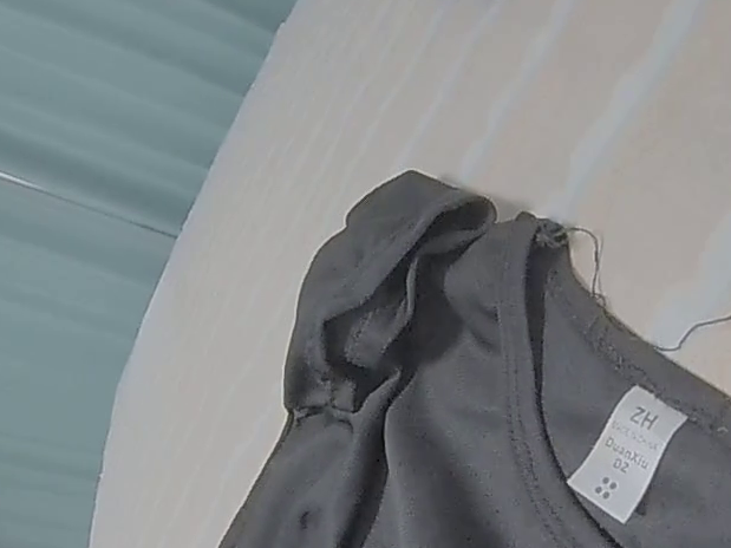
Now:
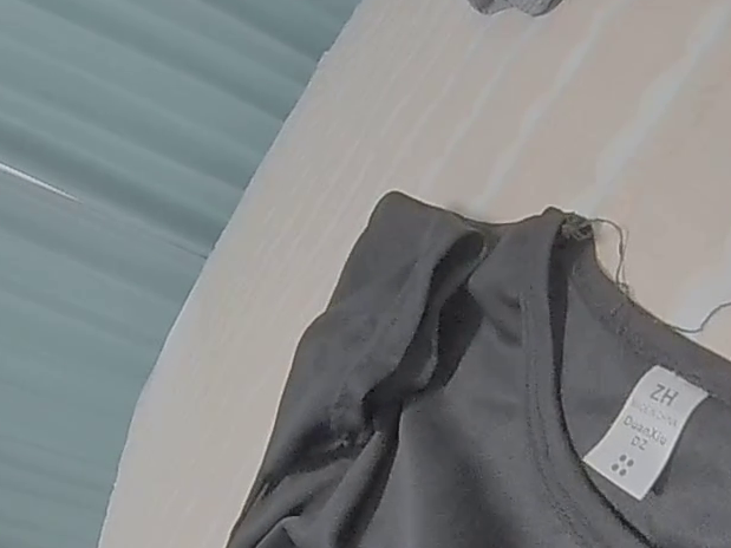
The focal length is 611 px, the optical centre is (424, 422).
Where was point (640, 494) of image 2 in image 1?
[623, 516]
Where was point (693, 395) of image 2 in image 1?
[673, 419]
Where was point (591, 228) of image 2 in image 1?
[565, 236]
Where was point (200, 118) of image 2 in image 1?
[161, 98]
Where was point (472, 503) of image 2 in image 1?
[461, 517]
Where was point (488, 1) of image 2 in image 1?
out of view
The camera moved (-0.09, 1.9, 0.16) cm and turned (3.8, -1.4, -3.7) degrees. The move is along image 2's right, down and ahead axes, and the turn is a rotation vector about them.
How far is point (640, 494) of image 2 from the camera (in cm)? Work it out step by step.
Match in image 1: (623, 516)
Lens distortion: too large to triangulate
Depth by eye ≈ 14.6 cm
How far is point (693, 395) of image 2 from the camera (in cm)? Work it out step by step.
Match in image 1: (673, 419)
Lens distortion: too large to triangulate
Depth by eye ≈ 14.3 cm
